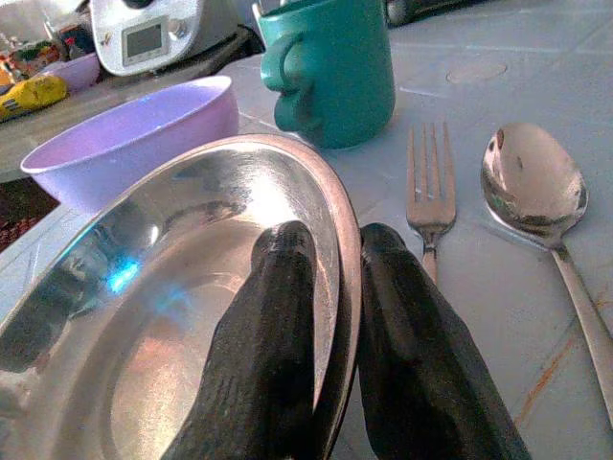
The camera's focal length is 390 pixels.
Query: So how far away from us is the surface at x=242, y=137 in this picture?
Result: 0.151 m
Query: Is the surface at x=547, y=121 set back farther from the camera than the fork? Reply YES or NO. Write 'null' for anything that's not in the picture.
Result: YES
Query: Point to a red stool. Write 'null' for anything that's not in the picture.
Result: null
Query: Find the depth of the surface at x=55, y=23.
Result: 1.029 m
